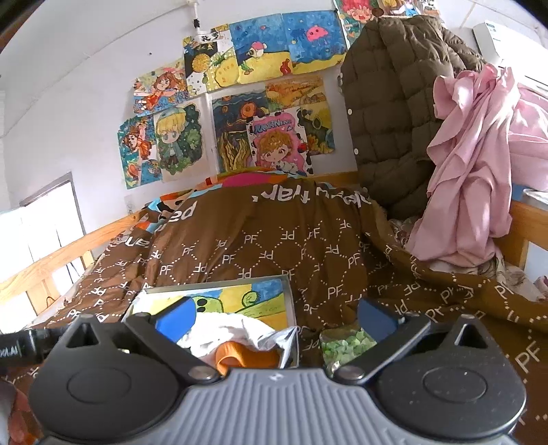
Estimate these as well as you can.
Q1. Checking: how far is pixel <275, 228> from my camera right now? (Unit: mm)
A1. 655 millimetres

Q2. From this vantage point, how far off is pixel <124, 151>? (Unit: mm)
A2. 1142 millimetres

Q3. Distance of pixel <405, 40> from the lens? (Unit: mm)
A3. 475 millimetres

Q4. Does pixel <441, 191> fall at a range of less than 200 millimetres from the camera? Return a boolean.
A4. false

Q5. Which one is farther, camera-wise: pixel <250, 132> or pixel <439, 236>?
A5. pixel <250, 132>

Q6. Calculate the distance from pixel <405, 40> to pixel <275, 228>. (Unit: mm)
A6. 660 millimetres

Q7. Could you work out the distance between pixel <123, 59> and pixel <250, 132>? (Unit: mm)
A7. 934 millimetres

